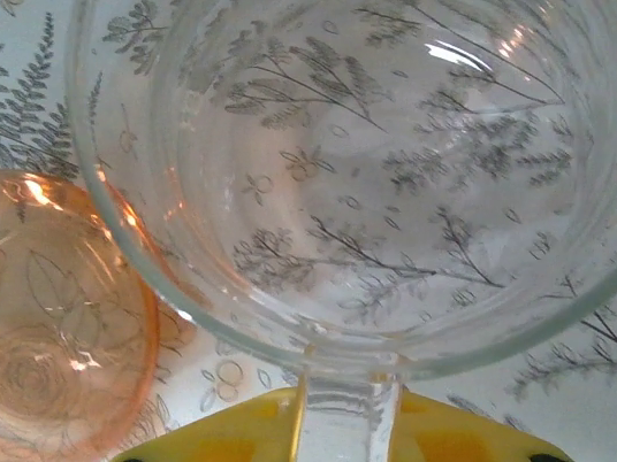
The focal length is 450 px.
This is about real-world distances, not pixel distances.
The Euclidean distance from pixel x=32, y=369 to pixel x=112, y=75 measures 10.9 centimeters.
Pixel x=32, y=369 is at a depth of 16.4 centimeters.
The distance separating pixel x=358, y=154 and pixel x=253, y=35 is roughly 5.6 centimeters.
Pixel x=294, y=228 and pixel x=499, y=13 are 9.7 centimeters apart.
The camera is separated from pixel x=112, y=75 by 16.4 centimeters.
